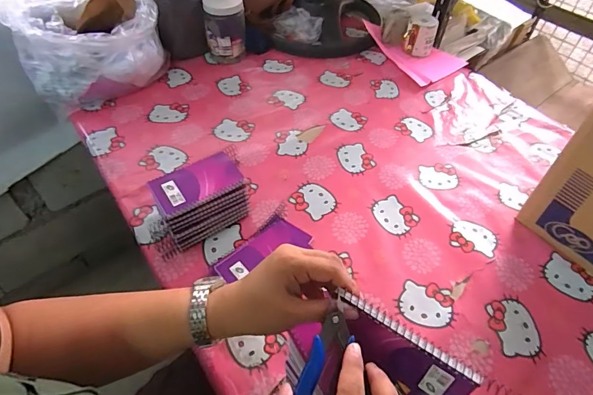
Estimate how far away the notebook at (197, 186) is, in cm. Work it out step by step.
Opposite edges: (155, 202), (238, 166)
True size ≈ 14.5 cm
Apparent size = sqrt((238 - 155)^2 + (202 - 166)^2) = 90 px
Focal length ≈ 380 px
Distance = focal length * true size / apparent size = 380 * 14.5 / 90 = 61.2 cm
